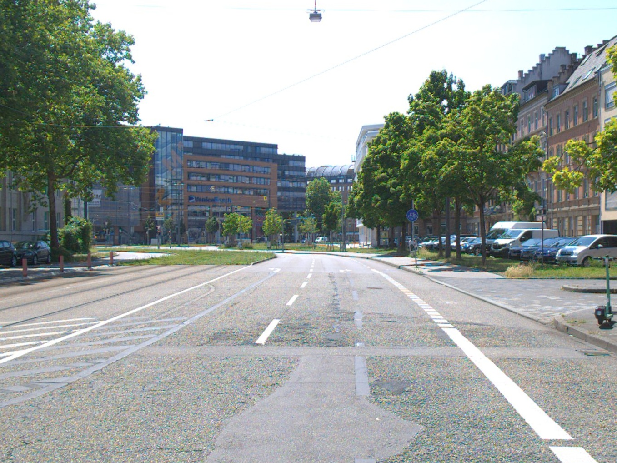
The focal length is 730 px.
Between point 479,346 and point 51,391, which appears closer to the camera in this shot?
point 51,391

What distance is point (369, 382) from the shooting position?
311 inches

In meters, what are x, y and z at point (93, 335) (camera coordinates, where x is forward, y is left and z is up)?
(11.58, 3.30, -1.54)

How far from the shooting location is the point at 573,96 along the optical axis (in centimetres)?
6895

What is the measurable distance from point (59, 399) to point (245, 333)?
4902mm

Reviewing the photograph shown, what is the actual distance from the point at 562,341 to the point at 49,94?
28.5 m

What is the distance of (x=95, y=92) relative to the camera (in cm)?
4053

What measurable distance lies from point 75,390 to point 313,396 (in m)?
2.36

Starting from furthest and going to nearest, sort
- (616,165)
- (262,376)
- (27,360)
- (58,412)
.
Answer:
(616,165) → (27,360) → (262,376) → (58,412)

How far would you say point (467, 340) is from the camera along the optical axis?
36.3 ft

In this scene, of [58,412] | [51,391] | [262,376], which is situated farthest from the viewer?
[262,376]

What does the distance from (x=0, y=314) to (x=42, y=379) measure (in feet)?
26.4

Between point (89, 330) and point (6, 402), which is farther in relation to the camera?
point (89, 330)

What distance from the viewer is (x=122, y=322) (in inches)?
523

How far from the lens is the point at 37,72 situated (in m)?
33.6

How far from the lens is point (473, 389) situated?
24.5 feet

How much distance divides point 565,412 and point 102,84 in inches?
1848

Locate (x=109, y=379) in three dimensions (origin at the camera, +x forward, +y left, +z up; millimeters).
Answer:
(7938, 2104, -1504)

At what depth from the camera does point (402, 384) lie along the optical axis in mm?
7723

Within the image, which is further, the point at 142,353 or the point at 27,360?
the point at 142,353

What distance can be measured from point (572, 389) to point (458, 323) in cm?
587

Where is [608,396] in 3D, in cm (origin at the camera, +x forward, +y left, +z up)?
(716, -301, -158)

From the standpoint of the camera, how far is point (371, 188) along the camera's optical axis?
227 ft
